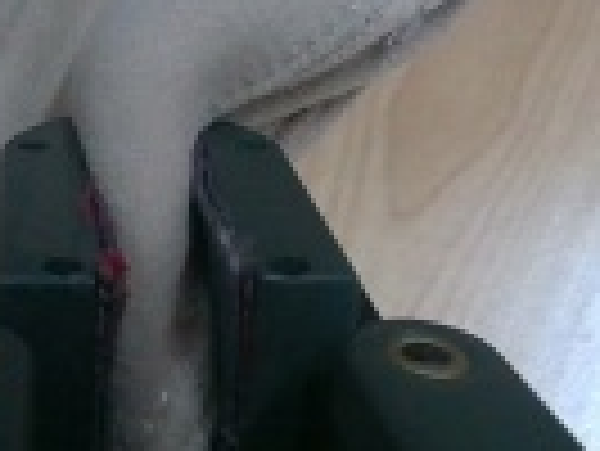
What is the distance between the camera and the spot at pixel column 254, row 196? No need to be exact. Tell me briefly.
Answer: Its depth is about 4 in.
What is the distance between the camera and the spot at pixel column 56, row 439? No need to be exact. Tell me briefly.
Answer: Its depth is about 3 in.
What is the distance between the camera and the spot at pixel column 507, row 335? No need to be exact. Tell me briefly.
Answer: Its depth is about 8 in.
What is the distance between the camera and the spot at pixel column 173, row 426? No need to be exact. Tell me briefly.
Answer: Its depth is about 3 in.
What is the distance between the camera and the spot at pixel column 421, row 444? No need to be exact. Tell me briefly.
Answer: Its depth is about 3 in.
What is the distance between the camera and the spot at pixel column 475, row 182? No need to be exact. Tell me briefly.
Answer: Its depth is about 8 in.
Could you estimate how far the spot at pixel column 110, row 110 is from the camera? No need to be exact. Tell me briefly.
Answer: Depth: 4 in.
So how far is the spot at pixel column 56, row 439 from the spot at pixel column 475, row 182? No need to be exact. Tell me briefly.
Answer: I'd say 6 in.
